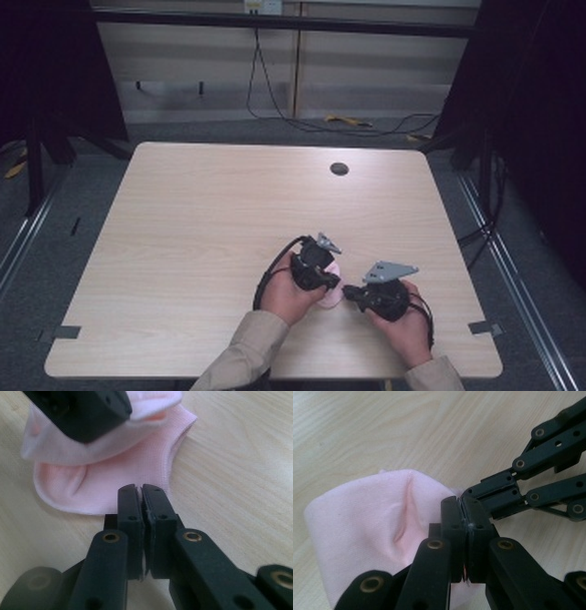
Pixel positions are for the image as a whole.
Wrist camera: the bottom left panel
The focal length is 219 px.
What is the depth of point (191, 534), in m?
0.07
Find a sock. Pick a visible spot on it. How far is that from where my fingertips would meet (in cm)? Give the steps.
Where the fingertips would meet: pixel (137, 502), depth ≈ 11.2 cm
Sock: pixel (118, 475), depth ≈ 11.5 cm
Forward = object depth - fingertip depth = 11.5 - 11.2 = 0.3 cm
Right of the fingertips ≈ -0.9 cm
Down from the fingertips ≈ -1.4 cm
Distance = √(forward² + right² + down²) = √(0.3² + (-0.9)² + (-1.4)²) = 1.7 cm
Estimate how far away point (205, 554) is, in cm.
5.8
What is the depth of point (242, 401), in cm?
15.9
